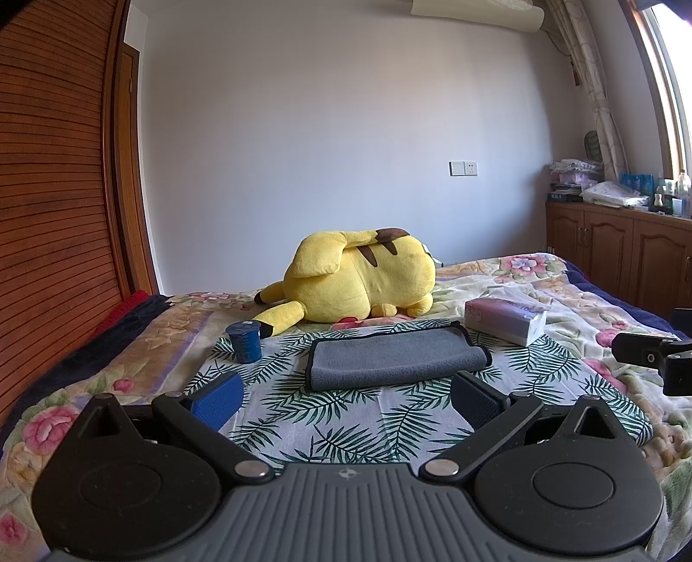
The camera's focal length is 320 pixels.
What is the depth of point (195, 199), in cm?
157.8
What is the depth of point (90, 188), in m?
0.601
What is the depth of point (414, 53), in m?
1.370
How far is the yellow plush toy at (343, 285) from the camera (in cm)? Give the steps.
Actual size ≈ 20.2 cm
Edges: (336, 231), (348, 317)
Size in pixels = √((348 − 336)² + (317 − 231)²) = 87 px
Distance = focal length × actual size ÷ size in pixels = 320 × 20.2 ÷ 87 = 74.3 cm
